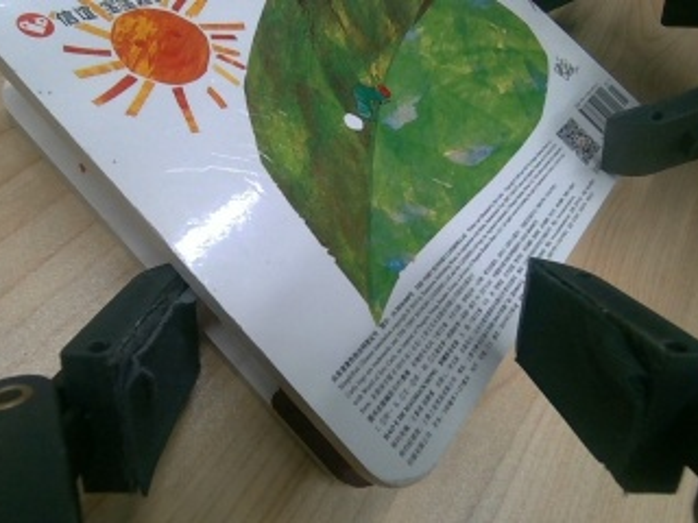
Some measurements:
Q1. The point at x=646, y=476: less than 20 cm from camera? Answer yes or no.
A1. Yes

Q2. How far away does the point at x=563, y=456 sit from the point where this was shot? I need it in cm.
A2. 13.2 cm from the camera.

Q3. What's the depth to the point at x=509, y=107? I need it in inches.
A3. 5.9 in or so.

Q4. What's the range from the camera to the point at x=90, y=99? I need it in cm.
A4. About 8.1 cm from the camera.

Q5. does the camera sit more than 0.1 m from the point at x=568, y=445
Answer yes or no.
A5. Yes

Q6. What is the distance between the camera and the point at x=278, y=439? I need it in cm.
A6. 10.3 cm.

